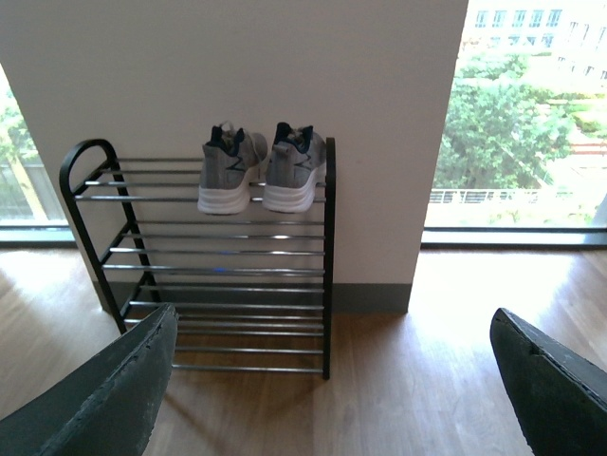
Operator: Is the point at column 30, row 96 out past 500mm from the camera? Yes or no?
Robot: yes
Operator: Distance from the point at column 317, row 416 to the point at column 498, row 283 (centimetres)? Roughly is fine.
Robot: 72cm
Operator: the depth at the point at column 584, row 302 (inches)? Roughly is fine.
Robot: 44in
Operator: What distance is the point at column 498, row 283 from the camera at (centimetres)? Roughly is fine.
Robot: 117cm
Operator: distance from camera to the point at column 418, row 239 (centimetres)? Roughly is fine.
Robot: 90cm
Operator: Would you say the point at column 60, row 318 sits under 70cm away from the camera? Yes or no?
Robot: no
